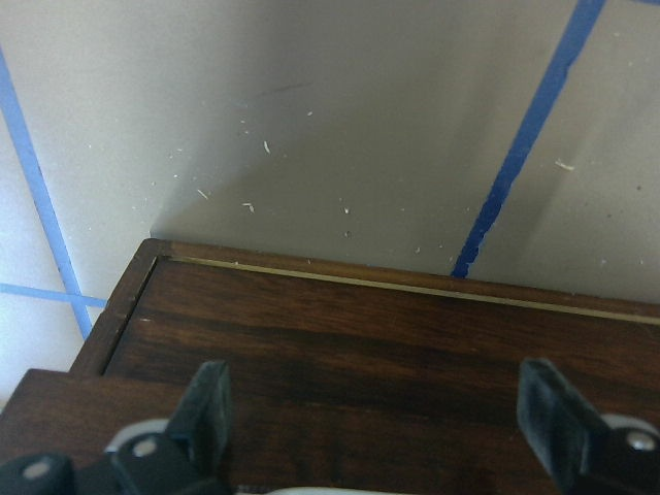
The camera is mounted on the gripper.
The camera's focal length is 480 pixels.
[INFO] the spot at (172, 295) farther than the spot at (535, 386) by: 119 mm.
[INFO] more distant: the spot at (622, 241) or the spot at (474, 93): The spot at (622, 241).
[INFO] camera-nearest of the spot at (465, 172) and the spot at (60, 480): The spot at (60, 480).
